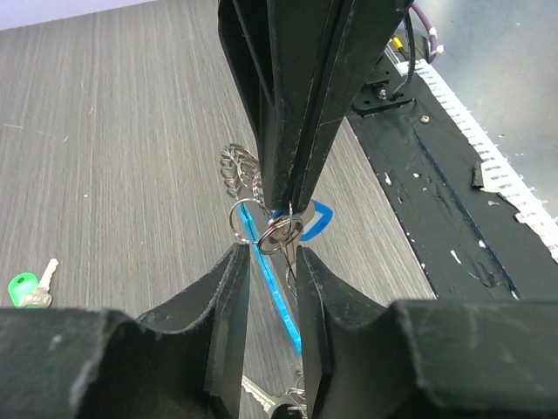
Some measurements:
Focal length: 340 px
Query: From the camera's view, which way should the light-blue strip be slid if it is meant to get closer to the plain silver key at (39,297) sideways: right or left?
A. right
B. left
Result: B.
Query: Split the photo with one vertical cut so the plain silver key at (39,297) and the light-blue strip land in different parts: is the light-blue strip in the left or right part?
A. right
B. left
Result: A.
